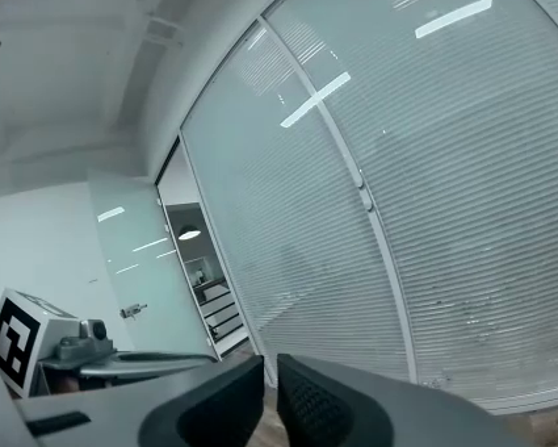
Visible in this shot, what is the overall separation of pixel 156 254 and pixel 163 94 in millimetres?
1762

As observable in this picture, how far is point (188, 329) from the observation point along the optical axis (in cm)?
188.5

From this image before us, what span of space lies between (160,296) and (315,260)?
1.813 metres

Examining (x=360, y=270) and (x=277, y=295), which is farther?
(x=277, y=295)

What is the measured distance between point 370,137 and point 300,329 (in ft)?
3.544

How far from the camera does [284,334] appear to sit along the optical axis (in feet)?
3.876

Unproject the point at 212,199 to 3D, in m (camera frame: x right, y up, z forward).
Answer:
(-0.501, 0.193, 1.463)

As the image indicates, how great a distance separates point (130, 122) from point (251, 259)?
104.49 inches

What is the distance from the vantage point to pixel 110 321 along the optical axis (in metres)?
1.455

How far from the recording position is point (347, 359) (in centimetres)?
91.5

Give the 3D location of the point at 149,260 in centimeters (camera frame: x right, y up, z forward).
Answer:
(-144.3, -37.3, 191.4)

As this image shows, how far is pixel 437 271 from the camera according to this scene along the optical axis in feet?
2.122

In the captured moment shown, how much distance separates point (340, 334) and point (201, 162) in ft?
5.034

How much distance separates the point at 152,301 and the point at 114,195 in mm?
1324

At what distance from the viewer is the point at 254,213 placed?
1223 millimetres

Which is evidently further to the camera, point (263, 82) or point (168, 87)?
point (168, 87)

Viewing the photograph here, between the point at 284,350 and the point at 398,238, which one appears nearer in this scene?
the point at 398,238

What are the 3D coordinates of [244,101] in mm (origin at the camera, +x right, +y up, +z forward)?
(-197, 754, 1156)

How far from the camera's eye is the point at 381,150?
754 mm

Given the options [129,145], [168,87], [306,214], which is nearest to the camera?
[306,214]

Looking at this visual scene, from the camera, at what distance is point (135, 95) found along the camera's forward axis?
198.3 centimetres

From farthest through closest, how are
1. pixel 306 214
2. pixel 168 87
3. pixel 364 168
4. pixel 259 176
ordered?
pixel 168 87 → pixel 259 176 → pixel 306 214 → pixel 364 168

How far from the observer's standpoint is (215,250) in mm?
1512
